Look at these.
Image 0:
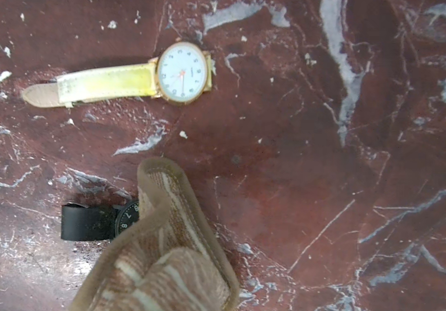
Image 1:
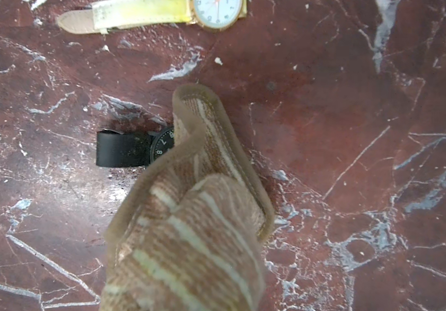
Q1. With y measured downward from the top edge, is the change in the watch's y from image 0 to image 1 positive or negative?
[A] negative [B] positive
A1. [A] negative

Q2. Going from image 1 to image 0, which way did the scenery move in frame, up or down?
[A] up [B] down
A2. [B] down

